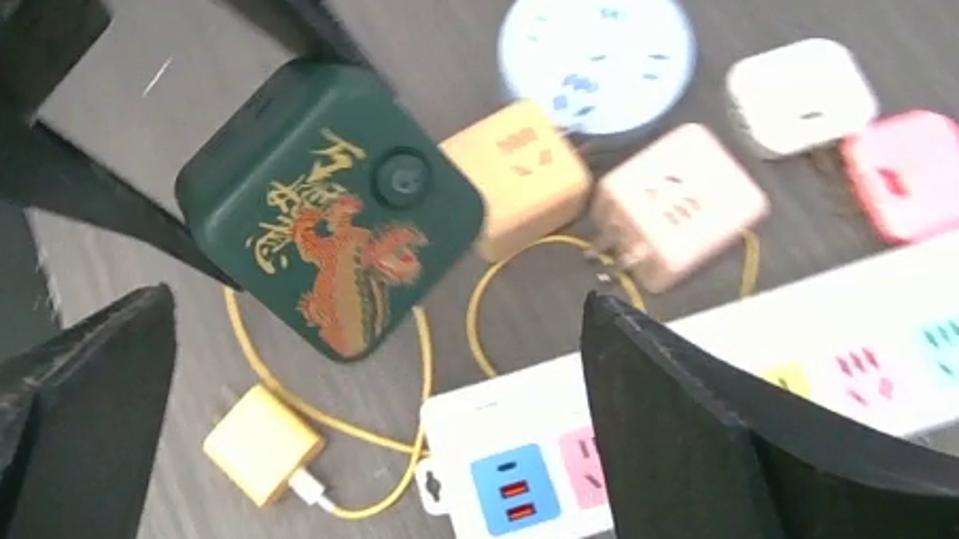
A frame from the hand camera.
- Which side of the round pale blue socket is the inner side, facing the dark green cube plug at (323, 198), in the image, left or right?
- left
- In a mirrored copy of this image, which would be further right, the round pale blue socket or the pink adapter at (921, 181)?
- the round pale blue socket
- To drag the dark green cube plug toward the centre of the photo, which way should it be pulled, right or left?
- right
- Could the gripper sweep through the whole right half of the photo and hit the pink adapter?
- yes
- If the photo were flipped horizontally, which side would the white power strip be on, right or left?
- left
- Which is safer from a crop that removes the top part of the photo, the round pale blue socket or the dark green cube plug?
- the dark green cube plug
